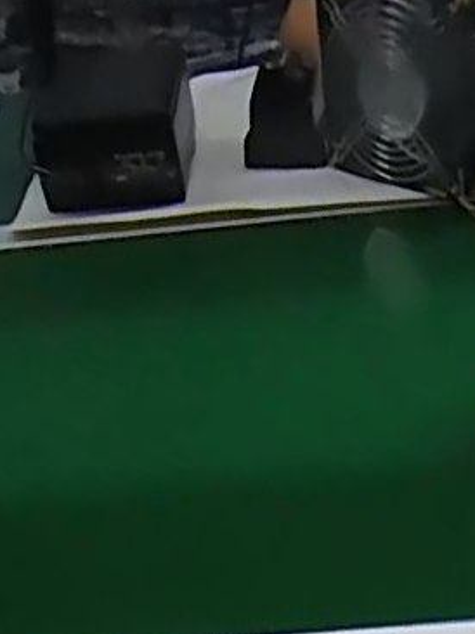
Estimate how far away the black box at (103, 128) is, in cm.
84.3
